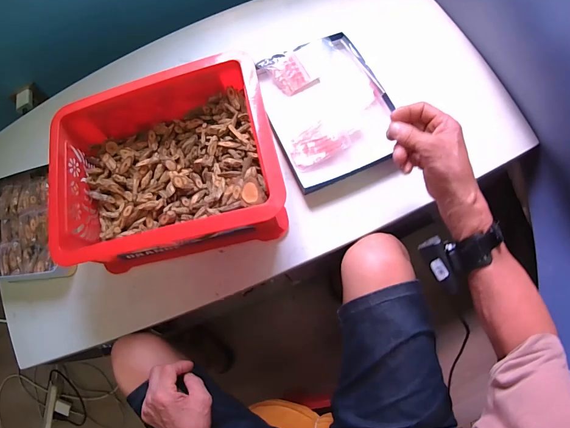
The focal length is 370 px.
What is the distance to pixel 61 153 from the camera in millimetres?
436

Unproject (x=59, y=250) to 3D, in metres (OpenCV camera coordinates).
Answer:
(-0.270, 0.046, 0.389)

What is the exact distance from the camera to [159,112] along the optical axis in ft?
1.620

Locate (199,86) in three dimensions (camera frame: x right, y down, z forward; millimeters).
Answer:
(-113, -169, 467)

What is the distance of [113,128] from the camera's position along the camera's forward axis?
50.2cm

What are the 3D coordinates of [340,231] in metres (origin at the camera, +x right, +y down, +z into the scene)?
(0.077, 0.025, 0.521)

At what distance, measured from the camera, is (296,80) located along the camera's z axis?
55.5cm

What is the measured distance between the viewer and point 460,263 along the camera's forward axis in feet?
1.264

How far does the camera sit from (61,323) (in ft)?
1.655

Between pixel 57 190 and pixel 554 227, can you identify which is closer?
pixel 57 190

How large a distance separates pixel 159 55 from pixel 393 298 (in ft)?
1.788

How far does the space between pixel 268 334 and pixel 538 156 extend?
2.371ft

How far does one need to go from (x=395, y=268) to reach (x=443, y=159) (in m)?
0.161

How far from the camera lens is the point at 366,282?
0.470 meters

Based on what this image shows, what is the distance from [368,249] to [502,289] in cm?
19.5

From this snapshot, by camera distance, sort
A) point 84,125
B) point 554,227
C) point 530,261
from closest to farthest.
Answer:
point 84,125, point 554,227, point 530,261

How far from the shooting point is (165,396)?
398 mm

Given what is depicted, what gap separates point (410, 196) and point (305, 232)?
0.538ft

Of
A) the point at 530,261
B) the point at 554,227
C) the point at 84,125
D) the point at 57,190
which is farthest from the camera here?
the point at 530,261

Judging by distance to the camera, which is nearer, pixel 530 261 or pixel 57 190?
pixel 57 190

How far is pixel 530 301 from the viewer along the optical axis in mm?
329

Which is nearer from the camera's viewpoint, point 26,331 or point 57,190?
point 57,190

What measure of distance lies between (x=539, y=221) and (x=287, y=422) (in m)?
0.554
